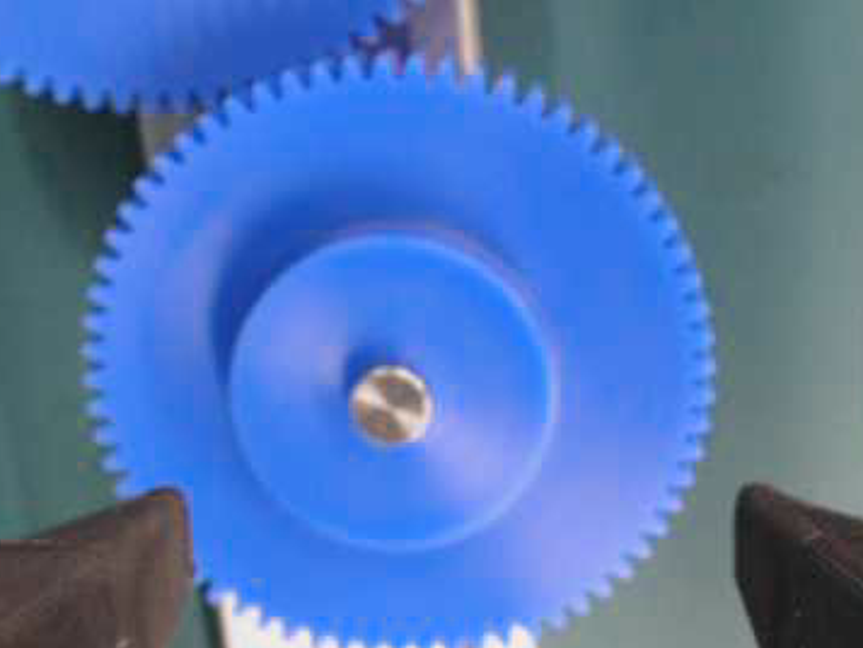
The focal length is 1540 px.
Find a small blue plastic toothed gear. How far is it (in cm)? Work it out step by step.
Position in the image: (431, 245)
Edge pixels: (88, 354), (711, 354)
Size in the image = 711 − 88 = 623 px
Real size ≈ 10.0 cm
Distance = focal length × real size ÷ size in the image = 1540 × 10.0 ÷ 623 = 24.7 cm
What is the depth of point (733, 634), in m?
0.339
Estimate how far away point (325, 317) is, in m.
0.235
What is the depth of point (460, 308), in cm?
23.5
